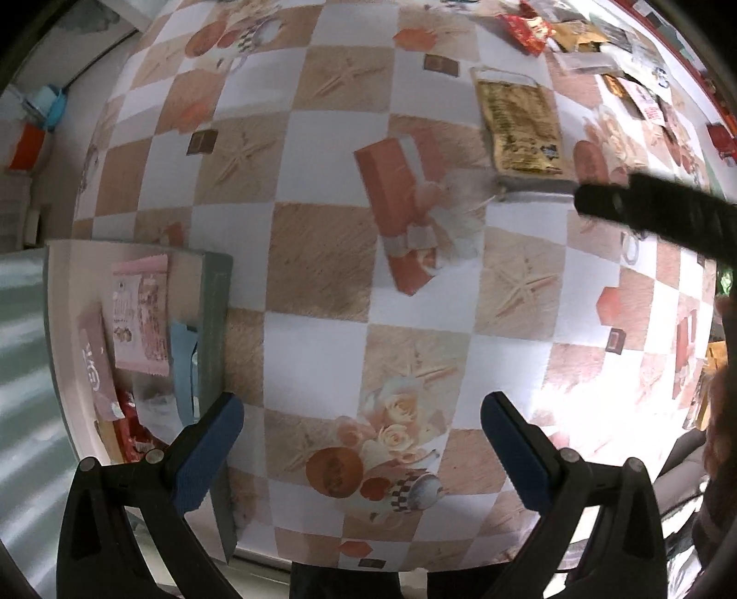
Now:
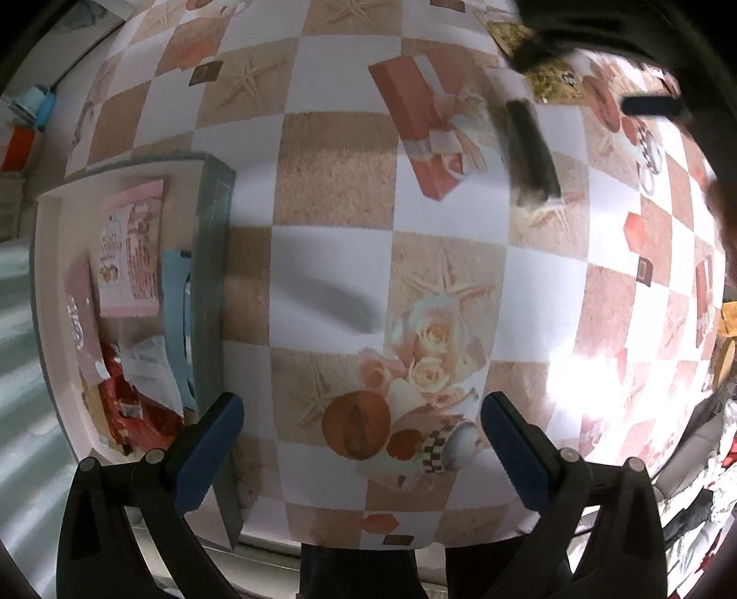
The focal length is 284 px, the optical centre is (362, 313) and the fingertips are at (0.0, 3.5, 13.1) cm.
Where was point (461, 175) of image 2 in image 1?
[434, 270]
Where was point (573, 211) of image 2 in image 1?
[543, 295]
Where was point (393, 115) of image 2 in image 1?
[373, 209]
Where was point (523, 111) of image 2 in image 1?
[503, 195]
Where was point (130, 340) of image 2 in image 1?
[143, 392]
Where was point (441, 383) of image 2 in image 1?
[407, 444]
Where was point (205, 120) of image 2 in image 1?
[202, 197]
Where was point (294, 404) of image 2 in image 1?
[283, 453]
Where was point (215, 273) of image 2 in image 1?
[217, 349]
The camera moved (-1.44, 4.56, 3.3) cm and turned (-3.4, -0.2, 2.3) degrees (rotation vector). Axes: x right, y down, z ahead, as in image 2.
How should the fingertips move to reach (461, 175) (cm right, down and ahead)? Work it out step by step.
In image 1: (434, 270)
Lens distortion: too large to triangulate
Depth ≈ 16.2 cm
Right of the camera ≈ 6.5 cm
Down from the camera ≈ -9.1 cm
From the fingertips = (right, down, depth) − fingertips = (6.5, -9.1, 16.2) − (0.0, 3.5, 13.1) = (6.5, -12.6, 3.1) cm
Would closing now pinch that exact spot? no
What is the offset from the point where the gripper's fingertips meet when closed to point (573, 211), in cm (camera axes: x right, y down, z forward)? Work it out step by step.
In image 1: (543, 295)
Lens distortion: too large to triangulate
Depth ≈ 16.3 cm
Right of the camera ≈ 16.3 cm
Down from the camera ≈ -7.9 cm
From the fingertips = (right, down, depth) − fingertips = (16.3, -7.9, 16.3) − (0.0, 3.5, 13.1) = (16.3, -11.4, 3.2) cm
Would closing now pinch that exact spot? no
